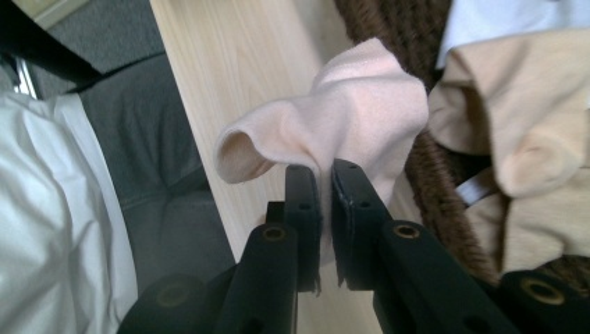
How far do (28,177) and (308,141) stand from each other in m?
0.38

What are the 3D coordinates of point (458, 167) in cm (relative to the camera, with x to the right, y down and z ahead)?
(13.3, 0.0, 24.3)

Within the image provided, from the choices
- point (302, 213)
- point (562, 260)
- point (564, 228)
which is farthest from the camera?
point (562, 260)

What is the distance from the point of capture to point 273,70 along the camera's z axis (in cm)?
28.4

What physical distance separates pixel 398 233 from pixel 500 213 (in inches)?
7.72

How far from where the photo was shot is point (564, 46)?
200mm

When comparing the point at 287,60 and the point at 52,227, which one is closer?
the point at 287,60

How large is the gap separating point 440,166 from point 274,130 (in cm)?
8.6

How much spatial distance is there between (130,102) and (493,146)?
1.323ft

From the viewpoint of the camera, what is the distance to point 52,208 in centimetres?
33.8

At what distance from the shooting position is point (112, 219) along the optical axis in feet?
1.25

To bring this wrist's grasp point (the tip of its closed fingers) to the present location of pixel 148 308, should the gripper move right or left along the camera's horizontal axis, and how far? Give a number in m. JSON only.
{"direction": "left", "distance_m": 0.034}

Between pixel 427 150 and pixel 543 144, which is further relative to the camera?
pixel 543 144

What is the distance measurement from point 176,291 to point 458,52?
243 mm

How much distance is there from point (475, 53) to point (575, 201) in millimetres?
125

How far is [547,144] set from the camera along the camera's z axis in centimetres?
20.6

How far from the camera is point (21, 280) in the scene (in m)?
0.30

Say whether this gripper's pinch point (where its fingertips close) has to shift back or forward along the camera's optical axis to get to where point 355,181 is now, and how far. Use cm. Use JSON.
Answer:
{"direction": "back", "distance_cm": 2.0}

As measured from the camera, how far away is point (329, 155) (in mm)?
117

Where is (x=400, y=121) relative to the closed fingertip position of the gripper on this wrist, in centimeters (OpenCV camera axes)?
(3.9, -2.9, 2.5)

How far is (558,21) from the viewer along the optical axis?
22.6 cm

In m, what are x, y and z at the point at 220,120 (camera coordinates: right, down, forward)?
(-0.071, -0.046, 0.292)

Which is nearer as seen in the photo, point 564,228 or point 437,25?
point 564,228

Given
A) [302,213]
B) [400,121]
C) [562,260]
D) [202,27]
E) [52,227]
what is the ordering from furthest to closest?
1. [52,227]
2. [202,27]
3. [562,260]
4. [400,121]
5. [302,213]

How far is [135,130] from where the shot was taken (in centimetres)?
39.2

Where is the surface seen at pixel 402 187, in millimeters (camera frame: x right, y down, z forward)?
(93, 16, 257)

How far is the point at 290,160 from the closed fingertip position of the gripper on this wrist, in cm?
1.5
